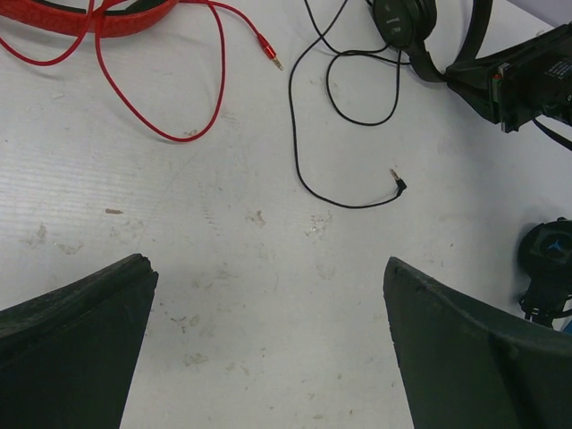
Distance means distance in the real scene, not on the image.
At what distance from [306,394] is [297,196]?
7.73 inches

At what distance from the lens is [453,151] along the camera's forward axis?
1.638 ft

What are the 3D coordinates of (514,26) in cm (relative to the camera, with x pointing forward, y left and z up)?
(57.6, -33.7, 27.8)

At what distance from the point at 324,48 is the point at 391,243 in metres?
0.22

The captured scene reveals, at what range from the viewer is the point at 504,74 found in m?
0.39

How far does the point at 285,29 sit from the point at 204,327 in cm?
29.4

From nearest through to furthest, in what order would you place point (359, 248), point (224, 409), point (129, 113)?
1. point (129, 113)
2. point (224, 409)
3. point (359, 248)

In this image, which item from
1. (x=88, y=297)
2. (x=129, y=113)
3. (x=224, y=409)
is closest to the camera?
(x=88, y=297)

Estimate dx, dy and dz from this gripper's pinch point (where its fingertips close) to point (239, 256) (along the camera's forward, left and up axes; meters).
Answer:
(0.202, 0.034, -0.019)

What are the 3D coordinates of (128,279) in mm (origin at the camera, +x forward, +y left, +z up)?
(123, 51, -21)

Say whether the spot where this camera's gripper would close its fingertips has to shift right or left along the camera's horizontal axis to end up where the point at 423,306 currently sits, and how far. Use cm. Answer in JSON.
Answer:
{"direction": "right", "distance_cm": 4.6}

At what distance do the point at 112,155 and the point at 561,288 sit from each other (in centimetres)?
54.9

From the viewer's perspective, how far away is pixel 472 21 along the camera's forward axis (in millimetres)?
481

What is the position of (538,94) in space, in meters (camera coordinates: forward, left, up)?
(0.387, -0.251, 0.119)

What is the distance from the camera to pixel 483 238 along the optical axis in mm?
522

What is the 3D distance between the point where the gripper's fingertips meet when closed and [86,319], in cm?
6.8

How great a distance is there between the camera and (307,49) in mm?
394

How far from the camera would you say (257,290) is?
0.36 m

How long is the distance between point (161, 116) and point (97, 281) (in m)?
0.24

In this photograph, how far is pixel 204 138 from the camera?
13.34 inches

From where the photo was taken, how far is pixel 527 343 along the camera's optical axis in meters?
0.07

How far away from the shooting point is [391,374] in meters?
0.43

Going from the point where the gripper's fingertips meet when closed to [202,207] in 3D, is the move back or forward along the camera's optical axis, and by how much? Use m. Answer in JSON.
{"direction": "forward", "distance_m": 0.186}

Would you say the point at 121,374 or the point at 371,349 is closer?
the point at 121,374

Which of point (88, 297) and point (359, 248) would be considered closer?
point (88, 297)

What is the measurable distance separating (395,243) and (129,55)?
0.33 metres

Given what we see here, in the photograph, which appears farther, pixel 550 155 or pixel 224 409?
pixel 550 155
